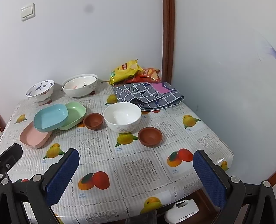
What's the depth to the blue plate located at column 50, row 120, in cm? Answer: 43.5cm.
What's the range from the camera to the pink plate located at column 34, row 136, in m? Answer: 0.395m.
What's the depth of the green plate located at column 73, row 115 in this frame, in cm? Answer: 50.8cm.
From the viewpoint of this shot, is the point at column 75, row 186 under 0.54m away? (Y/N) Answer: Y.
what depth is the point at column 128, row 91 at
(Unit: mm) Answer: 536mm.
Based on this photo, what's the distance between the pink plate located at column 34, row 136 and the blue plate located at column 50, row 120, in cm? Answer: 9.6cm.
